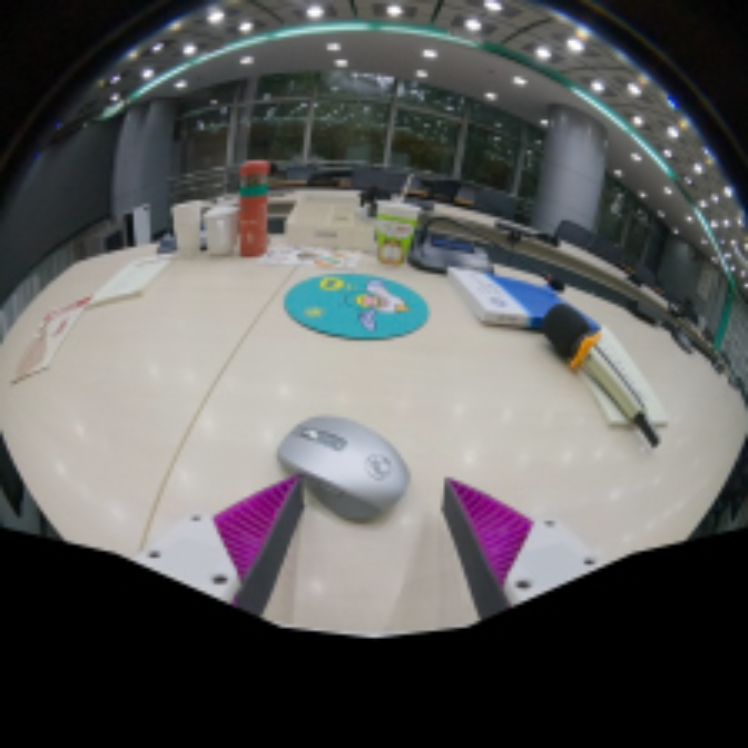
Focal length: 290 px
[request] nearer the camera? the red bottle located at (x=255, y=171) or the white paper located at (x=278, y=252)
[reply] The red bottle.
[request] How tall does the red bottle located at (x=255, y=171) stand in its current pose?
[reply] Roughly 8.3 inches.
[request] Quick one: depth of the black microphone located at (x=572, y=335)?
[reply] Roughly 13.9 inches.
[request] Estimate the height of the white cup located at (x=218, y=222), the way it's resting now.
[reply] Roughly 4.4 inches.
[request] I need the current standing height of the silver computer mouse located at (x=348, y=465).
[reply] Roughly 1.3 inches.
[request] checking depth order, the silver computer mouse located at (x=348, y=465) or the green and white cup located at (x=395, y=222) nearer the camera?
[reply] The silver computer mouse.
